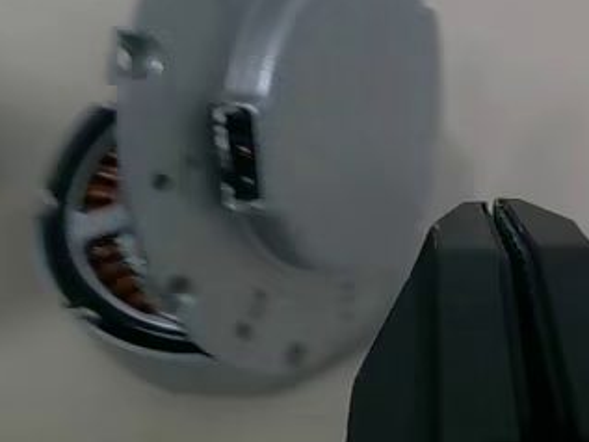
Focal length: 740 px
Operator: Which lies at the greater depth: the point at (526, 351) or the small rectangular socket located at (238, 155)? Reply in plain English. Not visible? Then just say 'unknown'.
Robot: The small rectangular socket located at (238, 155) is the more distant one.
